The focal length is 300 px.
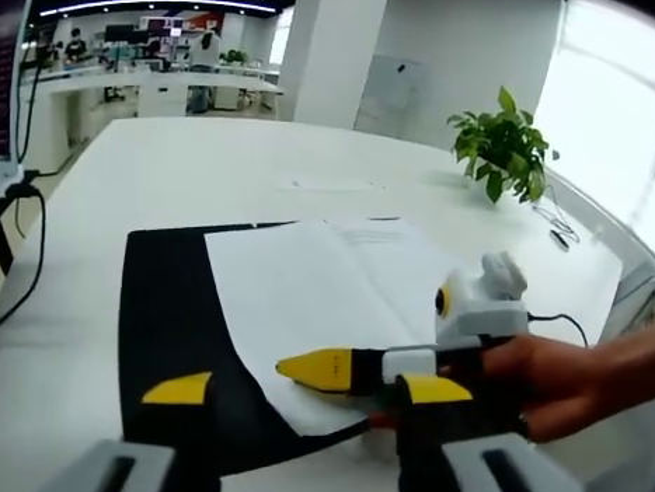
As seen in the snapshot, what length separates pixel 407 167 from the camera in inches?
37.11

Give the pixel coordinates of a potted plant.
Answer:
(502, 143)

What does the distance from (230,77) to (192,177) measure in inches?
99.88

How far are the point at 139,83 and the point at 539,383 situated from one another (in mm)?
2491

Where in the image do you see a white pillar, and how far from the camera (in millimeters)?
(331, 25), 2257 millimeters

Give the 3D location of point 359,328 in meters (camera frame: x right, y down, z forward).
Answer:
(0.035, 0.088, 0.308)

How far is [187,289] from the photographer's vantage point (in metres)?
0.296

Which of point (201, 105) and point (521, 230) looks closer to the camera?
point (521, 230)

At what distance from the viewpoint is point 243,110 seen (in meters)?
4.580

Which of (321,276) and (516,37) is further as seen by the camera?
(516,37)

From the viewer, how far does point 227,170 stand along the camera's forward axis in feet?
1.881

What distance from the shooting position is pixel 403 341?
0.994 feet

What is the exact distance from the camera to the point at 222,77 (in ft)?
7.670

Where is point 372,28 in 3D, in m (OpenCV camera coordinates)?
(0.508, -2.231, 2.426)

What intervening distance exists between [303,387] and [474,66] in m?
3.119

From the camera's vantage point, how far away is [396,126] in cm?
324.9

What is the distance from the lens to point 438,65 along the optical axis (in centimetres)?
257.8

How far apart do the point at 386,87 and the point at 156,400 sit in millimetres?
3750

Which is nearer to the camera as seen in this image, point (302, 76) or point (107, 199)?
point (107, 199)
